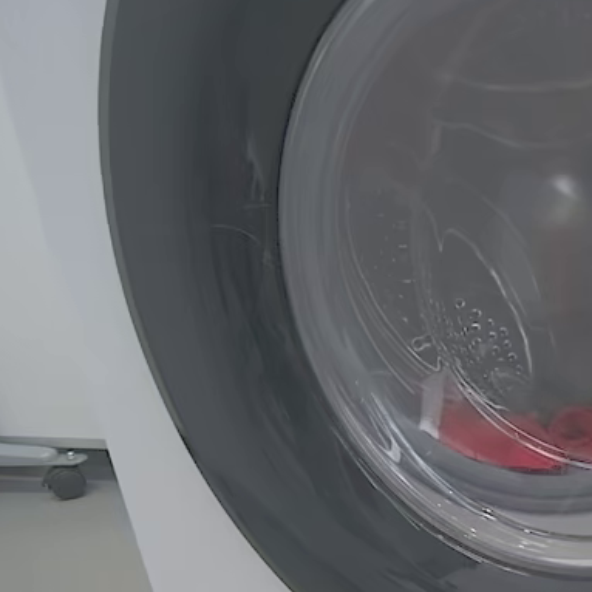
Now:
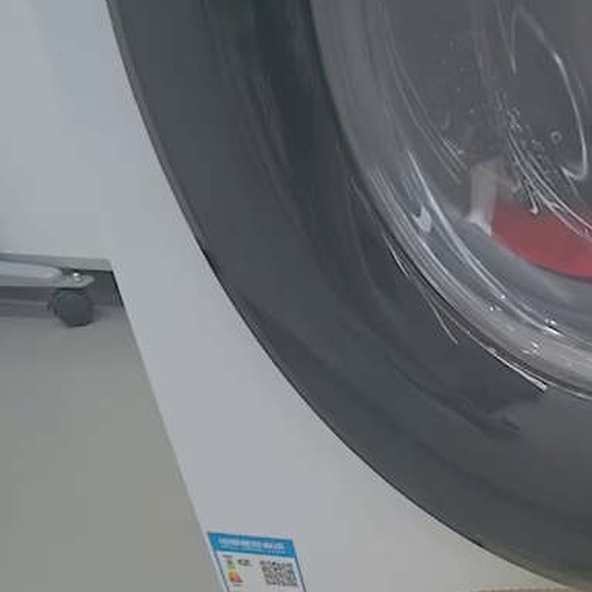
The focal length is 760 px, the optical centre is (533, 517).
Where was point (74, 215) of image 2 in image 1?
[73, 401]
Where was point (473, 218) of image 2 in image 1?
[422, 425]
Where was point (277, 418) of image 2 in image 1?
[258, 589]
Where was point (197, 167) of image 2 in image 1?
[195, 394]
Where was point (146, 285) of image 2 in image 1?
[147, 482]
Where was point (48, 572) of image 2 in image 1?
out of view
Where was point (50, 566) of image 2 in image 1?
out of view
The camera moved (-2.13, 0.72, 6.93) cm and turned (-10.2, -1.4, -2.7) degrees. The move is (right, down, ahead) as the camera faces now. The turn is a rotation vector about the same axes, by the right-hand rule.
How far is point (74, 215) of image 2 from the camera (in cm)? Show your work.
Same point in image 1: (73, 401)
Lens distortion: too large to triangulate
Depth ≈ 94.6 cm
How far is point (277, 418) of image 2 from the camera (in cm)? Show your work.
Same point in image 1: (258, 589)
Lens distortion: small
Without the rotation = (258, 589) rotated by (10.2, 1.4, 2.7) degrees = (279, 441)
Parallax in y = 441 - 418 = 23 px
Pixels from centre = 441 - 517 = -76 px
Depth = (focal length × move down - pixels from centre × move ahead) / parallax = (760 × 0.72 - (-76) × 6.93) / 23 = (547.2 - (-526.68)) / 23 = 1073.88 / 23 = 46.7 cm
